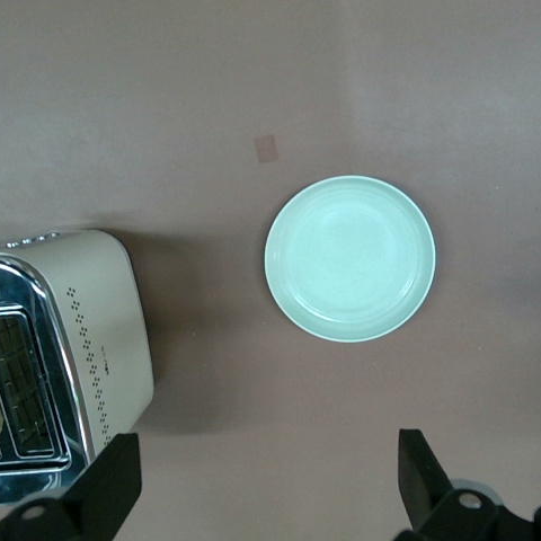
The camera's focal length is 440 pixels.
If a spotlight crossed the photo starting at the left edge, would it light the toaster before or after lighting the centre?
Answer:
before
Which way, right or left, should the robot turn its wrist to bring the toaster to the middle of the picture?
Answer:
left
